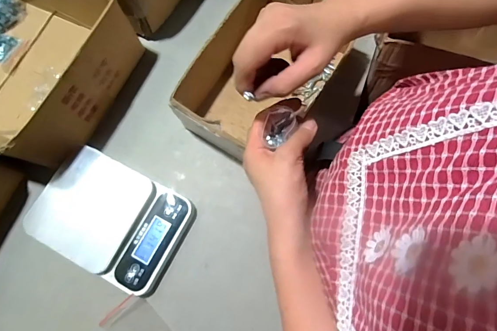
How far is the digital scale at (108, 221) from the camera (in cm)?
46.5
